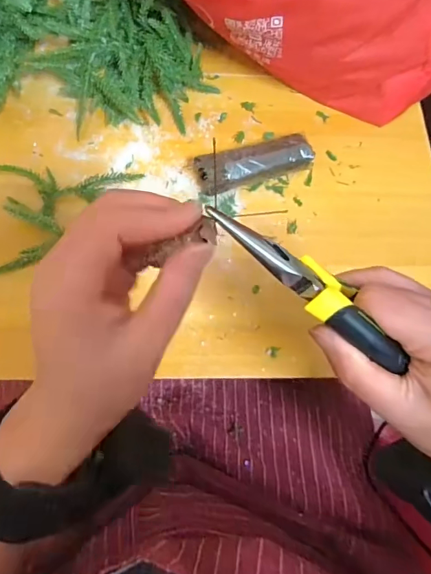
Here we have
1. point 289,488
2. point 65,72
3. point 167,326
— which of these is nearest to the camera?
point 167,326

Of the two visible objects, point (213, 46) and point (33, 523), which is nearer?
point (33, 523)

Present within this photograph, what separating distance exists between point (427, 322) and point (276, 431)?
0.26 m

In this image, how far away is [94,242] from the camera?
6.56 inches

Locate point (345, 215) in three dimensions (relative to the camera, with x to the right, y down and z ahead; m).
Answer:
(0.125, -0.072, 0.431)

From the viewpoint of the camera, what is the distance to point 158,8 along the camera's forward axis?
364 mm

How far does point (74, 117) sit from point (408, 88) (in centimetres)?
33.2

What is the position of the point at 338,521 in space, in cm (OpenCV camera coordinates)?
(9.8, 18.6, 42.1)

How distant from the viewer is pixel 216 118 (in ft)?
1.38

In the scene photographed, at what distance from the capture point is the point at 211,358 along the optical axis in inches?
15.06

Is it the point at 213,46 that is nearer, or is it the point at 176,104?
the point at 176,104

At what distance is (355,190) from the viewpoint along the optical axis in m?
0.44

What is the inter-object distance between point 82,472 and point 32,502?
1.10 inches

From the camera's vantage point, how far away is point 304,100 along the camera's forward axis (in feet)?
1.46

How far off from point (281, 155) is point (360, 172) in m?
0.09

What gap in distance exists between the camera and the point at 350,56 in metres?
0.38

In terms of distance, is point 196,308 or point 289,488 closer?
point 196,308

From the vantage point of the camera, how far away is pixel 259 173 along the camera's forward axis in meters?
0.40

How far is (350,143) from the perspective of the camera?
1.452ft

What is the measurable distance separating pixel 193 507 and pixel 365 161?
348 millimetres

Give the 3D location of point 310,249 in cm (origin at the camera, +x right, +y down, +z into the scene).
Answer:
(8.7, -3.8, 41.5)

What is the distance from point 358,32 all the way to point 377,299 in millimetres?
269

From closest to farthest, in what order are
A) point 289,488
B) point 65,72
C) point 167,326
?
point 167,326, point 65,72, point 289,488
